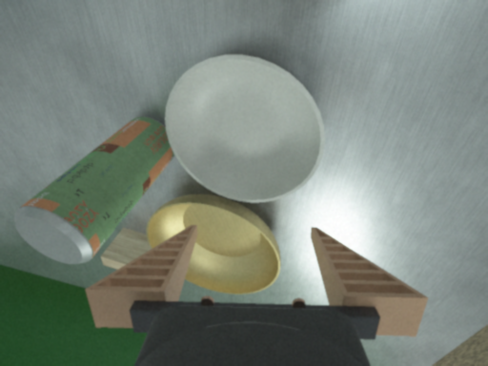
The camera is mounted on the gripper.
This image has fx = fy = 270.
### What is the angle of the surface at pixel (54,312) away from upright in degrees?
0 deg

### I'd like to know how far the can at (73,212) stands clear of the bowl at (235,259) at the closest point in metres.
0.029 m

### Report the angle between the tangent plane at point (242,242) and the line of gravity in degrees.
90 deg

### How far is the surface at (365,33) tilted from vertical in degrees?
90 deg

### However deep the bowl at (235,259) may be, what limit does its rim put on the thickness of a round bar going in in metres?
0.152 m

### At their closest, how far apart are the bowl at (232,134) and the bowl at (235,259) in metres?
0.006 m

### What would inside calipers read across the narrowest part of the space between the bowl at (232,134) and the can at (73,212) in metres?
0.011 m

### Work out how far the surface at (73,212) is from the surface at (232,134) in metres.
0.136 m

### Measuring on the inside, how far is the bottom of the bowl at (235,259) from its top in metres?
0.036 m

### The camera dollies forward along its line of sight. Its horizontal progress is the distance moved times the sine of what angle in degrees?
41 deg

